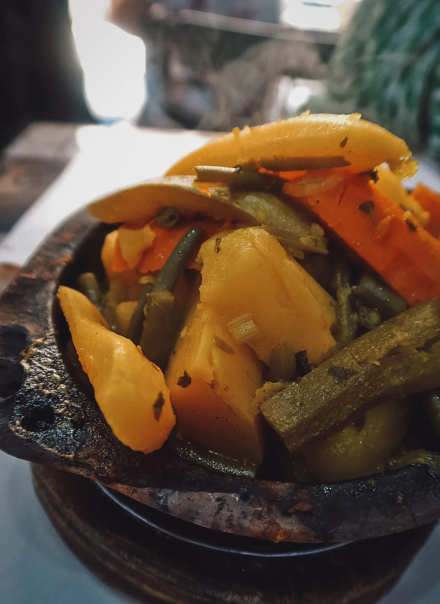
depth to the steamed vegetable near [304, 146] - 190mm.
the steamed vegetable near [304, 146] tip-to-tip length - 76mm.
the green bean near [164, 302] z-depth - 195mm.
